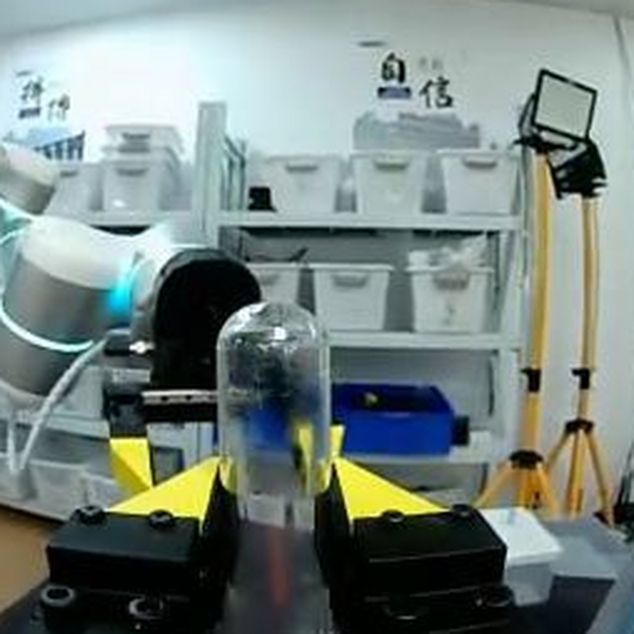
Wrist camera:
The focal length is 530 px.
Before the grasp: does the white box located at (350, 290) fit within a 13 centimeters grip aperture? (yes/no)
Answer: no
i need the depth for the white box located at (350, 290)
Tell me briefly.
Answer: 183 centimeters from the camera.
